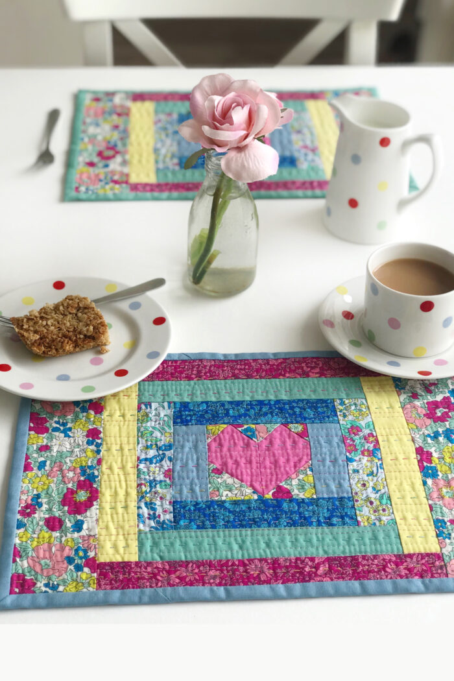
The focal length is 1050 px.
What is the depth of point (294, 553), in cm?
89.1
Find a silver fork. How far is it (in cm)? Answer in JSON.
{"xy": [47, 135], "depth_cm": 130.1}
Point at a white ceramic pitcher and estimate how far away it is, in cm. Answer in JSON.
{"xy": [373, 169], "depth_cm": 112.9}
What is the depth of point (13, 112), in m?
1.349
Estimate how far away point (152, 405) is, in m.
0.987
